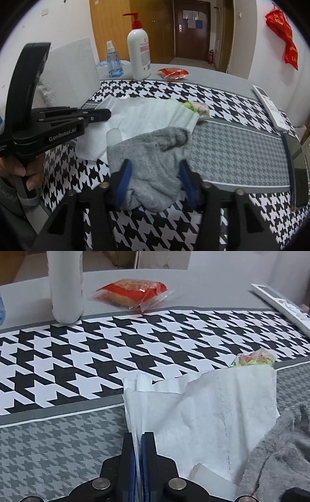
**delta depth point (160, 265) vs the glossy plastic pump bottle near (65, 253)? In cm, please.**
135.9 cm

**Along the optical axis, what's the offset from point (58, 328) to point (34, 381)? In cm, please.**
-5.6 cm

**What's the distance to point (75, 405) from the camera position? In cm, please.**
16.1 cm

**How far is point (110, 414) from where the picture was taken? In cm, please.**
16.1 cm

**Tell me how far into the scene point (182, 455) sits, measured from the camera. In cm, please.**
12.9 cm

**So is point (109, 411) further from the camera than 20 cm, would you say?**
Nope

